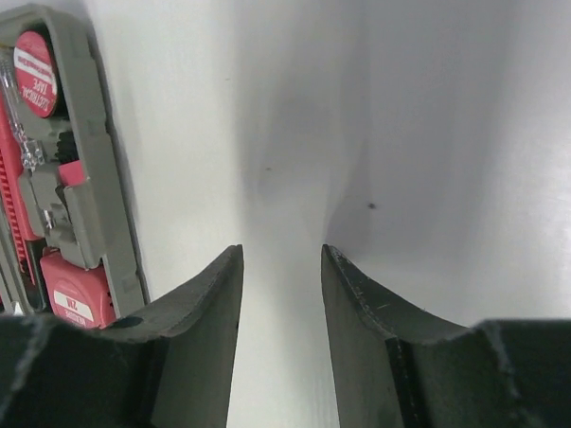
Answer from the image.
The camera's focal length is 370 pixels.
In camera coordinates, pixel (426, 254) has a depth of 14cm.
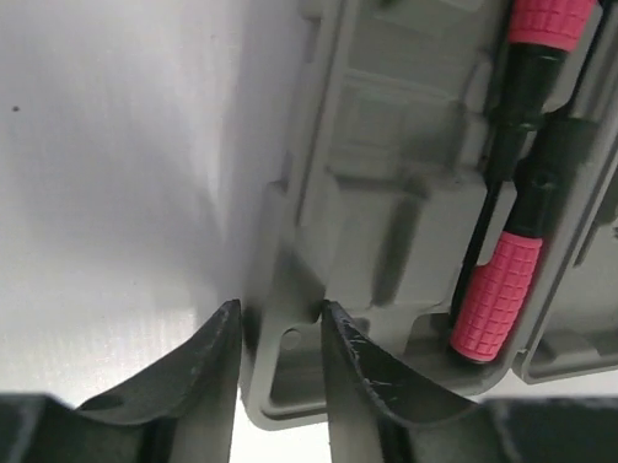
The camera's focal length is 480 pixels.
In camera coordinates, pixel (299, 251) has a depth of 14cm.
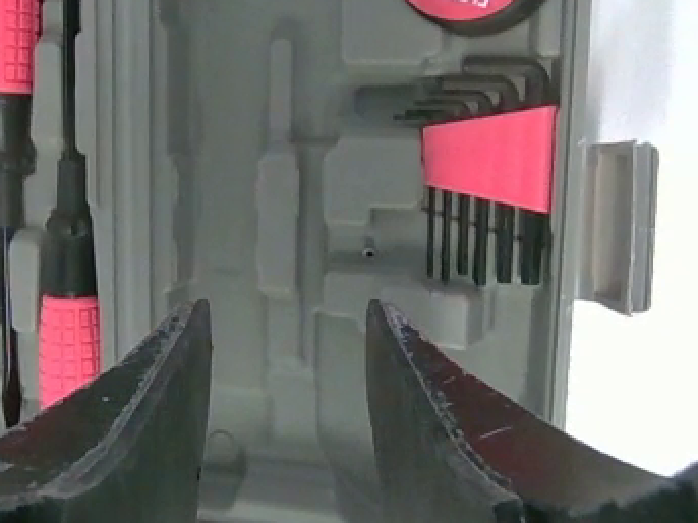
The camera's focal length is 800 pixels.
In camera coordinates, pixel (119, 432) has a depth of 8cm.
